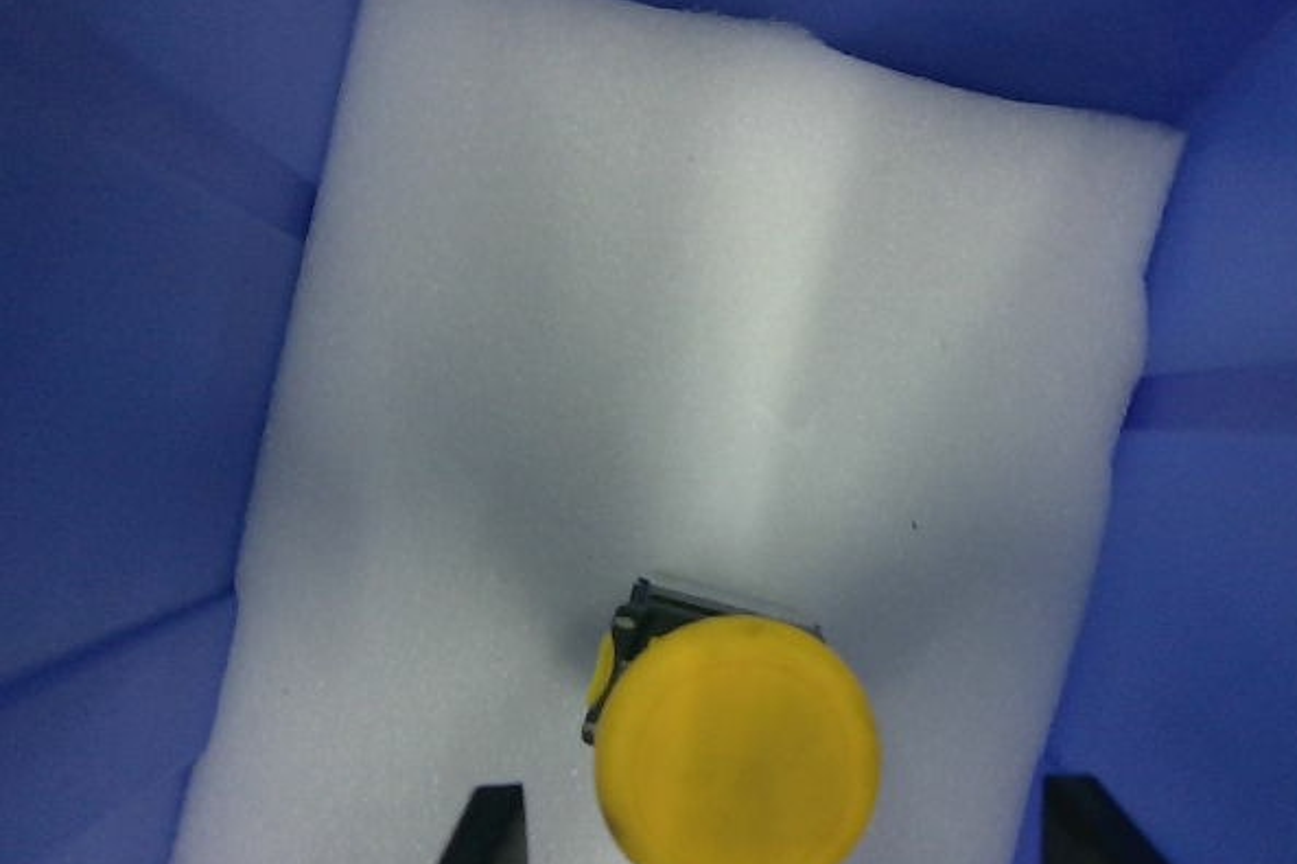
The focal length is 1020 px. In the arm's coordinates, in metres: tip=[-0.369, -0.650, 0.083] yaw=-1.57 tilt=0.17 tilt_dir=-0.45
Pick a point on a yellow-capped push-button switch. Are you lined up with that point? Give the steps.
Yellow-capped push-button switch: at (735, 753)
Spot straight below the gripper: (779, 816)
Offset right in the image ≈ -0.009 m
Offset up in the image ≈ 0.017 m
Image right, in the arm's axes = (cos(yaw), sin(yaw)) = (cos(-1.57), sin(-1.57)) = (0.001, -1.000)
Image up, in the arm's axes = (-sin(yaw), cos(yaw)) = (1.000, 0.001)
Move = offset right · image right + offset up · image up = -0.009 · (0.001, -1.000) + 0.017 · (1.000, 0.001) = (0.017, 0.009) m
New position = tip + move = (-0.369, -0.650) + (0.017, 0.009) = (-0.352, -0.641) m
Distance to move = √(0.017² + 0.009²) = 0.019 m
Lined up (within 0.02 m)? 0.019 < 0.02, so yes
